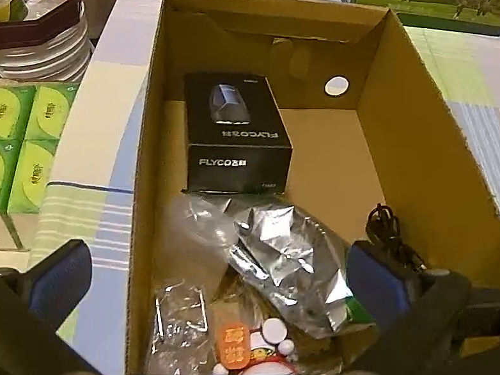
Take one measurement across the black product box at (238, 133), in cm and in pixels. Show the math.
Physical size ≈ 7.9 cm
Opposite edges: (187, 133), (286, 133)
Size in pixels = 286 − 187 = 99 px
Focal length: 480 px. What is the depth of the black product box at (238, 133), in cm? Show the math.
Depth = focal length × physical size ÷ size in pixels = 480 × 7.9 ÷ 99 = 38.3 cm
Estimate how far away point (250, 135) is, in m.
0.371
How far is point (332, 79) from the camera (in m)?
0.474
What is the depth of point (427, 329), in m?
0.074
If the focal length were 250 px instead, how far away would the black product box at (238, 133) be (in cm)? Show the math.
Depth = focal length × physical size ÷ size in pixels = 250 × 7.9 ÷ 99 = 19.9 cm
